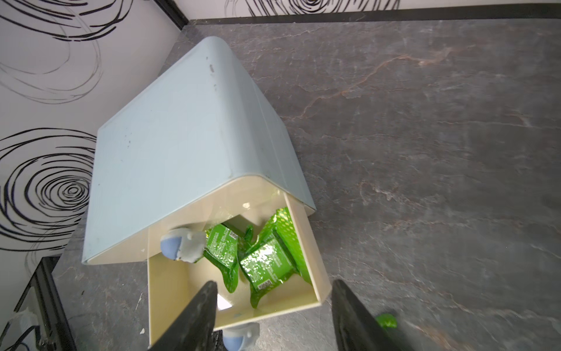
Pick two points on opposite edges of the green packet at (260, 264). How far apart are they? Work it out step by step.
Actual span ≈ 3.9 cm
Edges: (249, 251), (278, 285)
Span in the image = √((278 - 249)² + (285 - 251)²) = 45 px
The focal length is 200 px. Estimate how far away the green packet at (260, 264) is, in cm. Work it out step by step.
Depth = focal length × actual span / span in the image = 200 × 3.9 / 45 = 17.3 cm
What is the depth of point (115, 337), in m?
0.34
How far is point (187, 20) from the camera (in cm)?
58.9
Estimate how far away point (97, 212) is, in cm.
16.6
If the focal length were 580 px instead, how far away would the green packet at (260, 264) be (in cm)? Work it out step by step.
Depth = focal length × actual span / span in the image = 580 × 3.9 / 45 = 50.3 cm
